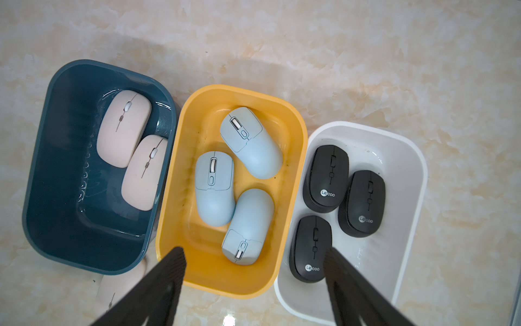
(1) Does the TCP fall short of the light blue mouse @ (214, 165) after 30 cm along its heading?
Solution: No.
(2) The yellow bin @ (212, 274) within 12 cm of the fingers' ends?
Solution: No.
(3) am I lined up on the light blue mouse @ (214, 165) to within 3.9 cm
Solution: No.
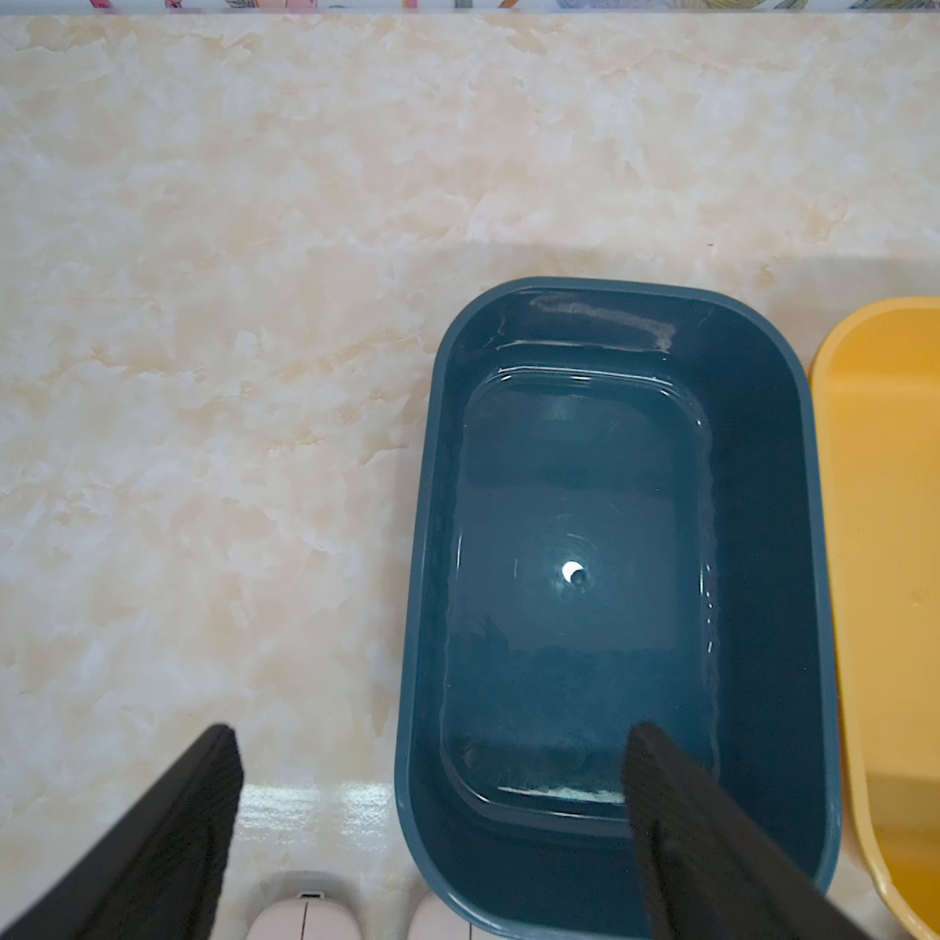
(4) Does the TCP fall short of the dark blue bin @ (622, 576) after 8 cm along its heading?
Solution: Yes.
